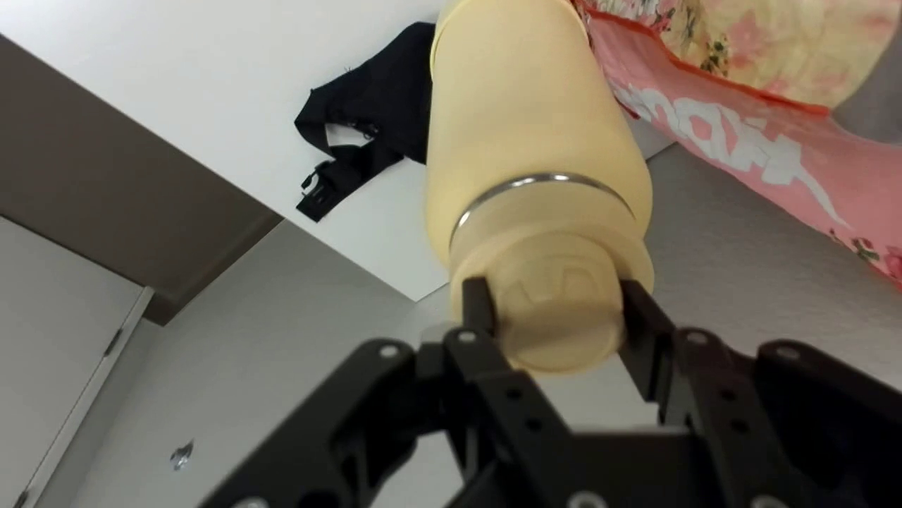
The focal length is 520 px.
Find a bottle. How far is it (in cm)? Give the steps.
Location: (528, 106)
Opposite edges: (427, 188), (651, 186)
Size in pixels = sqrt((651 - 427)^2 + (188 - 186)^2) = 224 px
Physical size ≈ 8.3 cm
Depth = focal length * physical size / size in pixels = 520 * 8.3 / 224 = 19.3 cm
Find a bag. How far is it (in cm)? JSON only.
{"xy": [747, 142], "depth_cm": 34.1}
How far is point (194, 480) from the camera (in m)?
1.115
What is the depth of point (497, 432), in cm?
8.8
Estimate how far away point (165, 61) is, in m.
0.580
